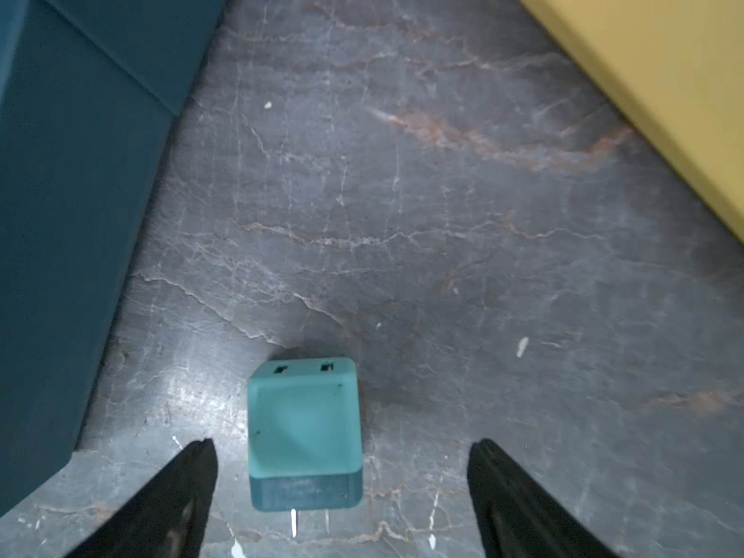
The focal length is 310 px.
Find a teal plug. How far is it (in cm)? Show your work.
Position in the image: (306, 454)
Opposite edges: (247, 437), (361, 432)
Apparent size = √((361 − 247)² + (437 − 432)²) = 114 px
Physical size ≈ 4.0 cm
Distance = focal length × physical size / apparent size = 310 × 4.0 / 114 = 10.9 cm
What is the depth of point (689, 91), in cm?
12.6
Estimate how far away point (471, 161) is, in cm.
13.1
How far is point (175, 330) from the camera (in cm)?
13.4
